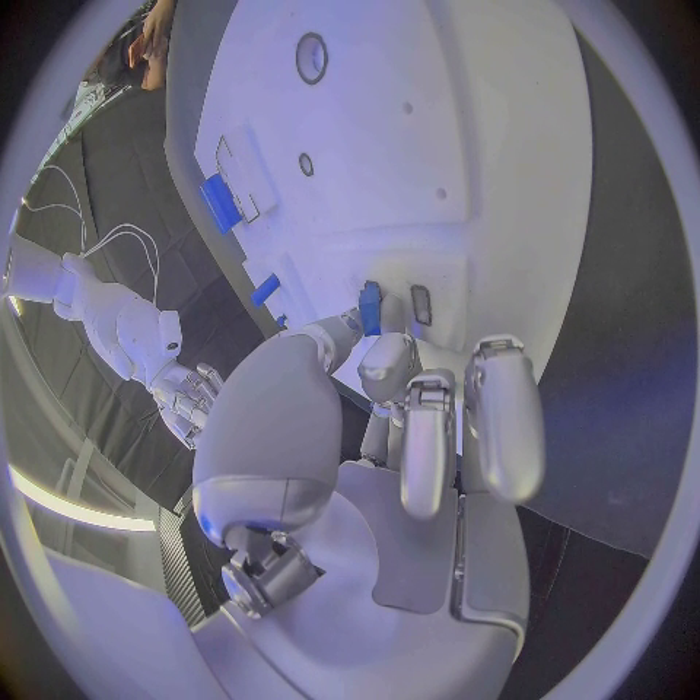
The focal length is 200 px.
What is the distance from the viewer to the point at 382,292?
12.9 centimetres

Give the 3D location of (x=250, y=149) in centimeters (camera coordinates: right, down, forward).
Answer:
(-8.4, -13.2, 11.5)

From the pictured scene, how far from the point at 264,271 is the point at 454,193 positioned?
0.25 meters

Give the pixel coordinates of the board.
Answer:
(481, 146)

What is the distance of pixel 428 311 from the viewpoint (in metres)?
0.11

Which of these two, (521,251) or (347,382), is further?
(347,382)

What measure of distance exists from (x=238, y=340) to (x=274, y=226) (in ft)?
3.56

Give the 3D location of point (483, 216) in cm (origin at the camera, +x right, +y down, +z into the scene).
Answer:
(5.5, -4.6, 6.6)

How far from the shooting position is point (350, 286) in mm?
152

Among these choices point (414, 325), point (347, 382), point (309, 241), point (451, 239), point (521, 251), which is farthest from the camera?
point (347, 382)

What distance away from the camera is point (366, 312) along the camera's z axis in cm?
12.1

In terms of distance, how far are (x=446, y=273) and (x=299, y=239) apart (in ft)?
0.43

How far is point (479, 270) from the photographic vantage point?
82 millimetres

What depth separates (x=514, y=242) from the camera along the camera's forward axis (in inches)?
2.47

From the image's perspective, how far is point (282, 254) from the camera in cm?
19.7

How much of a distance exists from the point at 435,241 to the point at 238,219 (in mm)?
236

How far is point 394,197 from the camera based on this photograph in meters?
0.08

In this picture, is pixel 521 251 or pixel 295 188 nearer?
pixel 521 251
